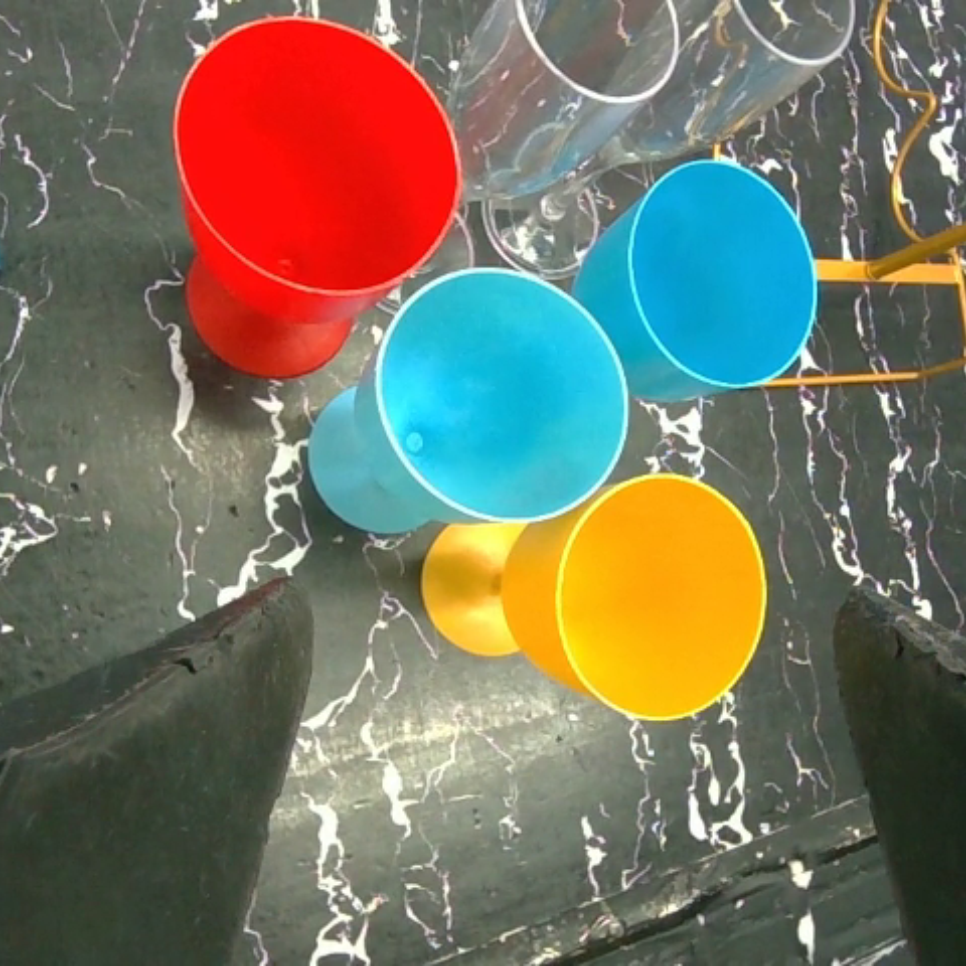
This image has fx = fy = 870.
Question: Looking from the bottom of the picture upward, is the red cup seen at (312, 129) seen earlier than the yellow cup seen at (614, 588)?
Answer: No.

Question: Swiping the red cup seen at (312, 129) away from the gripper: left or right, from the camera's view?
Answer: Left.

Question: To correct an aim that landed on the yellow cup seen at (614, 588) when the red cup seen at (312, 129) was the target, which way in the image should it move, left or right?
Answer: Left.

